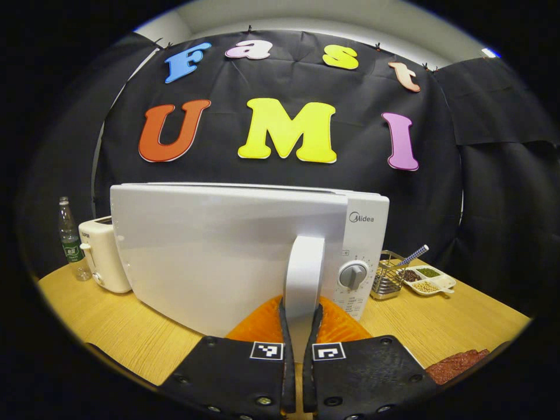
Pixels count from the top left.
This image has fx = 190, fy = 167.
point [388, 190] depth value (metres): 0.599
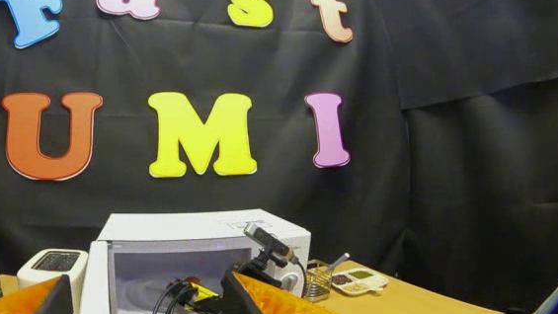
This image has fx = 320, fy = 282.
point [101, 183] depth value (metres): 0.774
